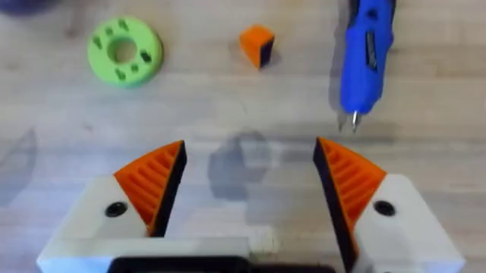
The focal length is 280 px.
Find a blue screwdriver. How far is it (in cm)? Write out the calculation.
Position in the image: (372, 12)
Endpoints: (344, 63), (384, 67)
Apparent size = sqrt((384 - 344)^2 + (67 - 63)^2) = 40 px
Real size ≈ 4.4 cm
Depth = focal length * real size / apparent size = 280 * 4.4 / 40 = 30.8 cm
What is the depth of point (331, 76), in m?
0.36
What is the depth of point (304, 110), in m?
0.35
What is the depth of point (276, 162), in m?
0.35
